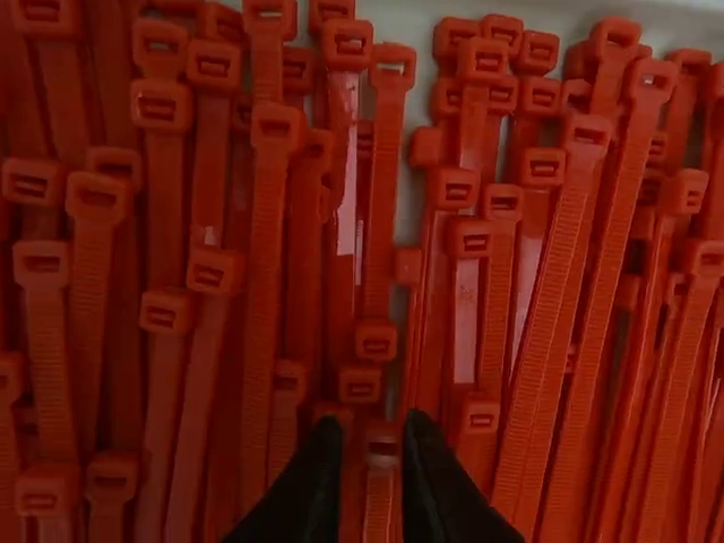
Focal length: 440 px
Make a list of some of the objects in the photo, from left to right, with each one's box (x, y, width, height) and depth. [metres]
1. red cable tie: [11, 0, 81, 169], 0.077 m
2. red cable tie: [14, 241, 65, 221], 0.080 m
3. red cable tie: [15, 463, 70, 80], 0.082 m
4. red cable tie: [66, 172, 66, 286], 0.078 m
5. red cable tie: [85, 453, 54, 90], 0.088 m
6. red cable tie: [86, 147, 59, 304], 0.088 m
7. red cable tie: [131, 19, 62, 268], 0.078 m
8. red cable tie: [135, 288, 61, 255], 0.084 m
9. red cable tie: [164, 247, 78, 295], 0.084 m
10. red cable tie: [186, 38, 56, 209], 0.081 m
11. red cable tie: [241, 103, 63, 411], 0.082 m
12. red cable tie: [242, 0, 56, 104], 0.084 m
13. red cable tie: [321, 19, 52, 357], 0.085 m
14. red cable tie: [355, 42, 61, 320], 0.089 m
15. red cable tie: [492, 115, 119, 404], 0.094 m
16. red cable tie: [540, 59, 138, 484], 0.100 m
17. red cable tie: [591, 170, 116, 373], 0.098 m
18. red cable tie: [638, 240, 86, 302], 0.104 m
19. red cable tie: [664, 49, 48, 123], 0.106 m

